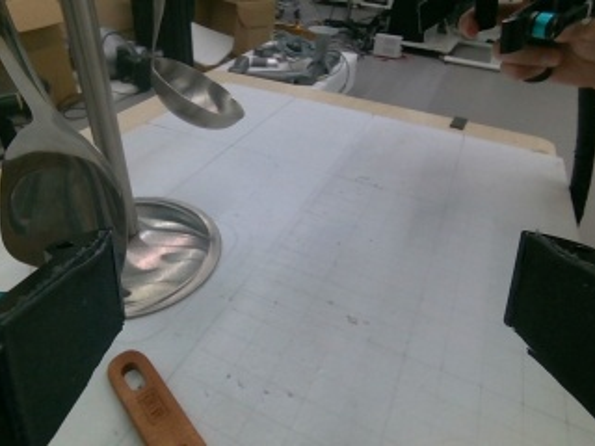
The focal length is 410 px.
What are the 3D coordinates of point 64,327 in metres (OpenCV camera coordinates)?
(-0.040, 0.018, 0.067)

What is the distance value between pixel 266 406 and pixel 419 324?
0.125 meters

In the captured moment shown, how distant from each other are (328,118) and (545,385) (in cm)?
41.9

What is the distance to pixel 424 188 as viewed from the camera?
44.4 centimetres

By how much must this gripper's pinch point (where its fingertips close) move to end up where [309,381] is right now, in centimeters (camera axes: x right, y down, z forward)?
(0.4, 9.1, 13.5)

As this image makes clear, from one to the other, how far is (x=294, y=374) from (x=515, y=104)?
8.782ft

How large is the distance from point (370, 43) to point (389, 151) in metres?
3.089

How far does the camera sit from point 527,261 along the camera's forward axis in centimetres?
8.7

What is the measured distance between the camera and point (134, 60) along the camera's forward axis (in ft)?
7.183

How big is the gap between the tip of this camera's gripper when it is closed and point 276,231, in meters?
0.249

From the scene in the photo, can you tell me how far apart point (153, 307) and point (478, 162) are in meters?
0.414

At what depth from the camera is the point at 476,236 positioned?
382mm

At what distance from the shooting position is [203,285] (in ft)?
0.994

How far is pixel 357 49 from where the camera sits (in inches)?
125.99

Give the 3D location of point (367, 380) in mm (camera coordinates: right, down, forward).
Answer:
(43, 98, 254)

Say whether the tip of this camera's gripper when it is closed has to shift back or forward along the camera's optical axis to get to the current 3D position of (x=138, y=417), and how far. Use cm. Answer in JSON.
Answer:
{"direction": "forward", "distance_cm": 9.9}

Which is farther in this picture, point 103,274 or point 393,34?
point 393,34

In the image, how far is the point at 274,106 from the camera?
1.941 feet

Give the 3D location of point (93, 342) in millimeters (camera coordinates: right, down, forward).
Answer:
(-40, 24, 77)

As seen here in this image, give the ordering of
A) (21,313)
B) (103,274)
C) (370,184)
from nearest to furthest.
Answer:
(21,313), (103,274), (370,184)

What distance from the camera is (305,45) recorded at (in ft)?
7.927

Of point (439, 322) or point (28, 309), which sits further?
point (439, 322)

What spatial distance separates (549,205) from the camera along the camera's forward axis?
438mm

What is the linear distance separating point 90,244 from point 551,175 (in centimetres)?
53.8

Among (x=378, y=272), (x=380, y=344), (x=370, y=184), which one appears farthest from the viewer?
(x=370, y=184)

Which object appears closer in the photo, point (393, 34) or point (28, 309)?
point (28, 309)

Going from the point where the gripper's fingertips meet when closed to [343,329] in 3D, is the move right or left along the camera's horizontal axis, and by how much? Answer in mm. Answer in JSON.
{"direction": "right", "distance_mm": 28}
